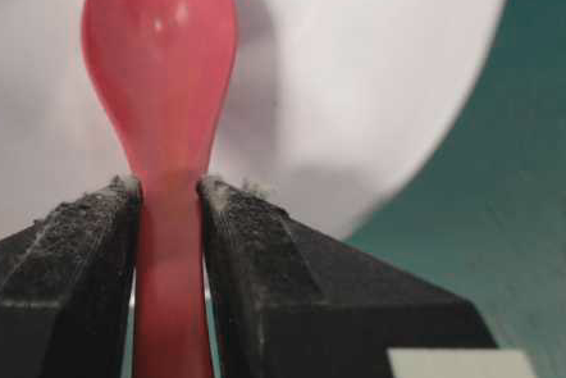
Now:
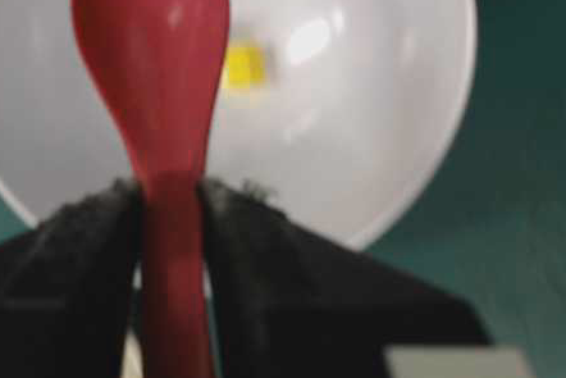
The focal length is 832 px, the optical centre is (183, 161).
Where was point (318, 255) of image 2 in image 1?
on the gripper
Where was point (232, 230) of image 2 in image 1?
on the gripper
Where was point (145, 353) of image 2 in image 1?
moved
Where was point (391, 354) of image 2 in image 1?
on the gripper
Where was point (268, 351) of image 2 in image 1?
on the gripper
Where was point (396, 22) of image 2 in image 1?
out of view
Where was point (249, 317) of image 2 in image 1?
on the gripper
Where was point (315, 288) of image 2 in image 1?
on the gripper
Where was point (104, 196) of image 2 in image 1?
on the gripper
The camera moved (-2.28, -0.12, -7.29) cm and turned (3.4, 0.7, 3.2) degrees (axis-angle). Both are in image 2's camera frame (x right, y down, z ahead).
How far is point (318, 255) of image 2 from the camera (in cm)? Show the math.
Same point in image 1: it moves with the camera, so can't triangulate
Depth by eye ≈ 10.4 cm
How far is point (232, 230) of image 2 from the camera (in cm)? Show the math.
Same point in image 1: it moves with the camera, so can't triangulate
Depth by eye ≈ 11.7 cm
